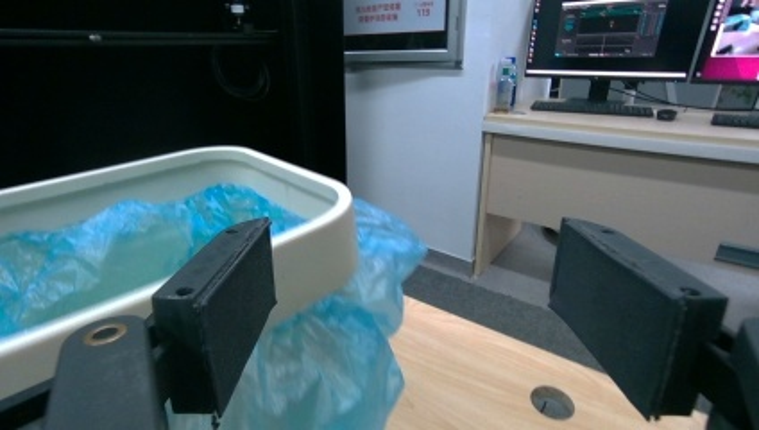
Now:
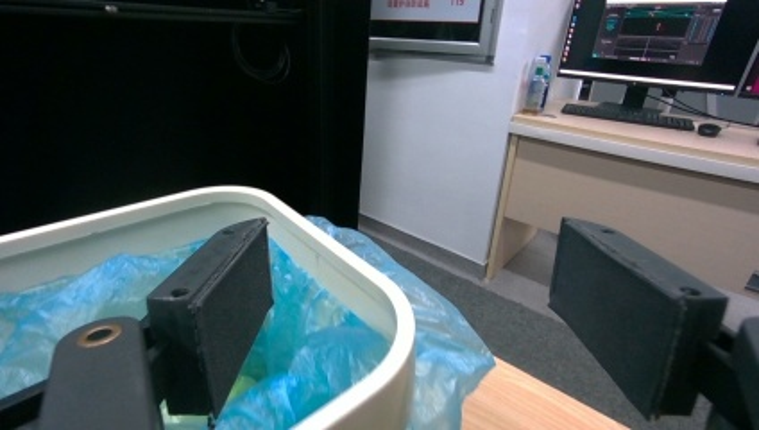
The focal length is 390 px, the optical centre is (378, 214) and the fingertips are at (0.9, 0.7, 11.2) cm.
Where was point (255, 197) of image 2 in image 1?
[238, 153]
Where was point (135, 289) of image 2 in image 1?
[141, 222]
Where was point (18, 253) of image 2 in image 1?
[41, 198]
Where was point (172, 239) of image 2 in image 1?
[170, 192]
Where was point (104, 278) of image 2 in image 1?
[117, 214]
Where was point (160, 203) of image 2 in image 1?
[156, 160]
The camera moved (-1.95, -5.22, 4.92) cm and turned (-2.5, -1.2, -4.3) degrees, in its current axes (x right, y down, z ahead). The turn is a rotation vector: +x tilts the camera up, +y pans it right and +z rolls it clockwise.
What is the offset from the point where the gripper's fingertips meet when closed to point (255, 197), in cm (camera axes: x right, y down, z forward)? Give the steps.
Match in image 1: (238, 153)
Lens distortion: small
With the camera's turn undone = (238, 153) rotated by (2.5, 1.2, 4.3) degrees = (252, 126)
Parallax in y = 126 − 197 = -71 px
Pixels from centre = 126 − 214 = -88 px
Depth = (focal length × move down − pixels from centre × move ahead) / parallax = (390 × (-5.22) − (-88) × 4.92) / (-71) = (-2035.8 − (-432.96)) / (-71) = -1602.84 / (-71) = 22.6 cm
Right of the camera = (x − centre x) × depth / focal length = (255 − 378) × 22.6 / 390 = -7.1 cm
Down from the camera = (y − centre y) × depth / focal length = (197 − 214) × 22.6 / 390 = -1.0 cm
From the fingertips = (right, down, depth) − fingertips = (-7.1, -1.0, 22.6) − (0.9, 0.7, 11.2) = (-8.0, -1.7, 11.4) cm
Between the fingers? no
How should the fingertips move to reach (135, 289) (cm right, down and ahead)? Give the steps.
Match in image 1: (141, 222)
Lens distortion: small
With the camera's turn undone = (141, 222) rotated by (2.5, 1.2, 4.3) degrees = (153, 188)
Parallax in y = 188 − 289 = -101 px
Pixels from centre = 188 − 214 = -26 px
Depth = (focal length × move down − pixels from centre × move ahead) / parallax = (390 × (-5.22) − (-26) × 4.92) / (-101) = (-2035.8 − (-127.92)) / (-101) = -1907.88 / (-101) = 18.9 cm
Right of the camera = (x − centre x) × depth / focal length = (135 − 378) × 18.9 / 390 = -11.8 cm
Down from the camera = (y − centre y) × depth / focal length = (289 − 214) × 18.9 / 390 = 3.6 cm
From the fingertips = (right, down, depth) − fingertips = (-11.8, 3.6, 18.9) − (0.9, 0.7, 11.2) = (-12.7, 2.9, 7.7) cm
Between the fingers? no
